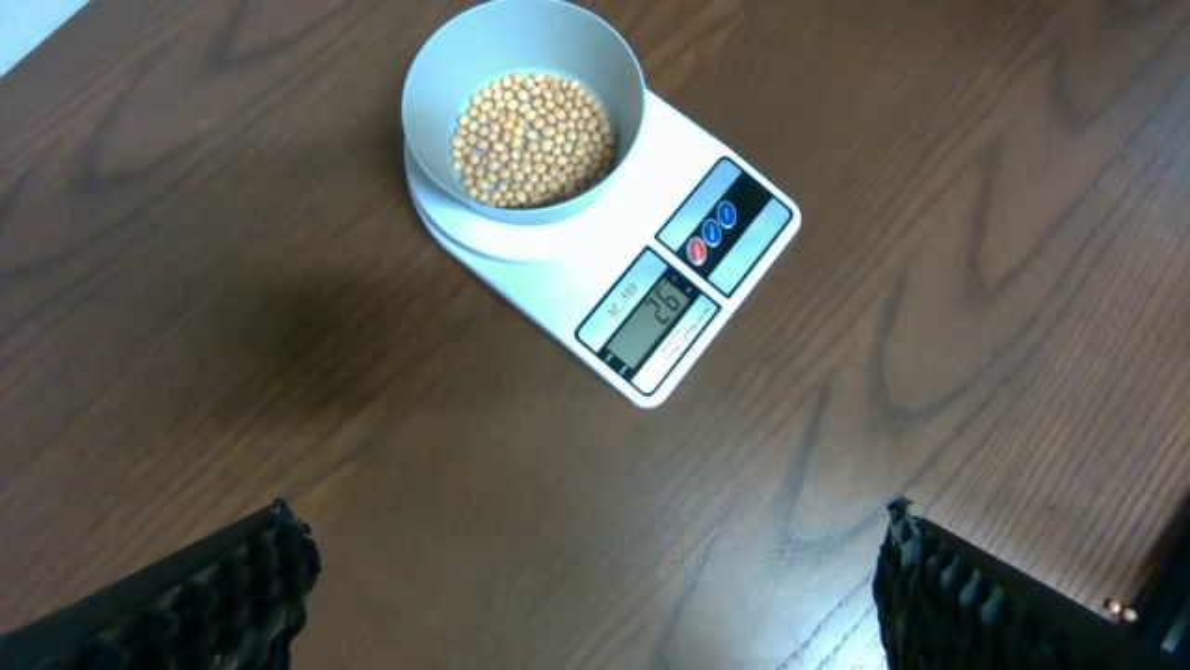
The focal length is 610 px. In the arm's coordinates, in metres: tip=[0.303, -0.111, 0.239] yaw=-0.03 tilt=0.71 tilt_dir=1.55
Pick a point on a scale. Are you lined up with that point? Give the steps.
Scale: pixel (629, 276)
Going straight down, the gripper lands at: (601, 507)
Gap right in the image ≈ 0.014 m
Gap up in the image ≈ 0.125 m
Image right, in the arm's axes = (cos(yaw), sin(yaw)) = (cos(-0.03), sin(-0.03)) = (1.000, -0.030)
Image up, in the arm's axes = (-sin(yaw), cos(yaw)) = (0.030, 1.000)
Move = gap right × image right + gap up × image up = 0.014 × (1.000, -0.030) + 0.125 × (0.030, 1.000) = (0.018, 0.125) m
New position = tip + move = (0.303, -0.111) + (0.018, 0.125) = (0.321, 0.014) m
Distance to move = √(0.018² + 0.125²) = 0.126 m
Lined up (within 0.02 m)? 0.126 ≥ 0.02, so no
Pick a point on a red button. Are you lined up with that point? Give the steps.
Red button: pixel (696, 248)
Going straight down, the gripper lands at: (601, 507)
Gap right in the image ≈ 0.054 m
Gap up in the image ≈ 0.144 m
Image right, in the arm's axes = (cos(yaw), sin(yaw)) = (cos(-0.03), sin(-0.03)) = (1.000, -0.030)
Image up, in the arm's axes = (-sin(yaw), cos(yaw)) = (0.030, 1.000)
Move = gap right × image right + gap up × image up = 0.054 × (1.000, -0.030) + 0.144 × (0.030, 1.000) = (0.058, 0.142) m
New position = tip + move = (0.303, -0.111) + (0.058, 0.142) = (0.361, 0.031) m
Distance to move = √(0.058² + 0.142²) = 0.153 m
Lined up (within 0.02 m)? 0.153 ≥ 0.02, so no
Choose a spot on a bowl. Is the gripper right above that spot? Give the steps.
Bowl: pixel (514, 36)
Going straight down, the gripper lands at: (601, 507)
Gap right in the image ≈ -0.049 m
Gap up in the image ≈ 0.246 m
Image right, in the arm's axes = (cos(yaw), sin(yaw)) = (cos(-0.03), sin(-0.03)) = (1.000, -0.030)
Image up, in the arm's axes = (-sin(yaw), cos(yaw)) = (0.030, 1.000)
Move = gap right × image right + gap up × image up = -0.049 × (1.000, -0.030) + 0.246 × (0.030, 1.000) = (-0.042, 0.247) m
New position = tip + move = (0.303, -0.111) + (-0.042, 0.247) = (0.261, 0.136) m
Distance to move = √((-0.042)² + 0.247²) = 0.251 m
Lined up (within 0.02 m)? 0.251 ≥ 0.02, so no
